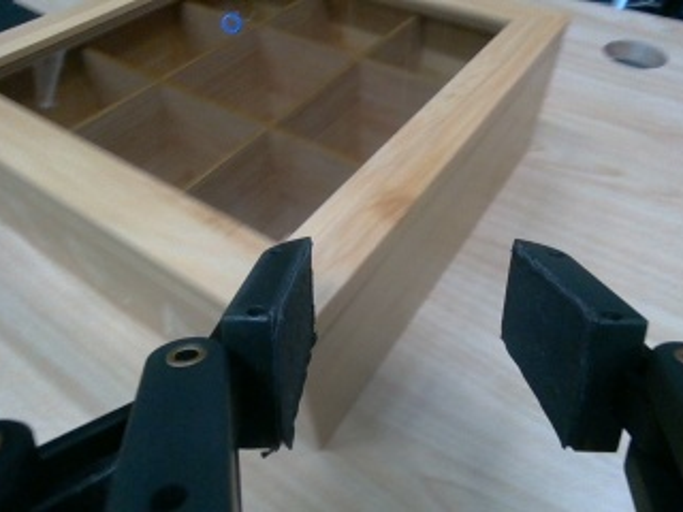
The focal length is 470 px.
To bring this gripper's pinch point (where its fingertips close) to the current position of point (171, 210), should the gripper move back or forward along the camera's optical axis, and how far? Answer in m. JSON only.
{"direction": "forward", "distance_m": 0.042}

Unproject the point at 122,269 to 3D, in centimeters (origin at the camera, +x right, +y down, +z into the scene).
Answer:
(-8.0, 0.5, 17.4)

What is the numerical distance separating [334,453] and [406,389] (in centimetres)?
4.0

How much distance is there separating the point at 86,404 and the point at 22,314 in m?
0.067

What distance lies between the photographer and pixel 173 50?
11.58 inches

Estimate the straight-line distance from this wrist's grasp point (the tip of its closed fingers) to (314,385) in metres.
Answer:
0.051

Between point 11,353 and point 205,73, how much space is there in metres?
0.165

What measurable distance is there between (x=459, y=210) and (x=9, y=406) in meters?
0.214

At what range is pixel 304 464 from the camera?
0.593 ft

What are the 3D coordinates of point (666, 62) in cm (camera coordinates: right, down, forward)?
(26.7, -15.9, 36.4)

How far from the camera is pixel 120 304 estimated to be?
22.1 centimetres

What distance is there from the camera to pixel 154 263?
0.143 metres

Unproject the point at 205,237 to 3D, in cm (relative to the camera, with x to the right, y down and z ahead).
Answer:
(-4.0, -0.5, 14.0)

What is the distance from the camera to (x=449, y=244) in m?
0.224

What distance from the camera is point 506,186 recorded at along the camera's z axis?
0.277m

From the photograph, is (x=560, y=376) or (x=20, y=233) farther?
(x=20, y=233)

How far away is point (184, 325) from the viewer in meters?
0.177

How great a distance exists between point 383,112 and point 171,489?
0.738 ft

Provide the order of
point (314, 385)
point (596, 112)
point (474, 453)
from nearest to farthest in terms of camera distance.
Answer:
point (314, 385), point (474, 453), point (596, 112)

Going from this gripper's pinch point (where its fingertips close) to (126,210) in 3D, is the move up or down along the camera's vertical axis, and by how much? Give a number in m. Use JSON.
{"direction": "up", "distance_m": 0.022}

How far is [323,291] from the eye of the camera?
0.393 feet

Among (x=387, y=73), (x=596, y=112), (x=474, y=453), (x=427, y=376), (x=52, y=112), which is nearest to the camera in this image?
(x=474, y=453)

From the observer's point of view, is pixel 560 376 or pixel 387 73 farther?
pixel 387 73

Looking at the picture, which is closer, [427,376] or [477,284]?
[427,376]

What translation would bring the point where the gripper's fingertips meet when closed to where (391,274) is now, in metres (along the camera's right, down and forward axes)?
(0.004, 0.000, 0.056)

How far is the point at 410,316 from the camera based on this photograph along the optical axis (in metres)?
0.216

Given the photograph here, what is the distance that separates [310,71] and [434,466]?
8.13 inches
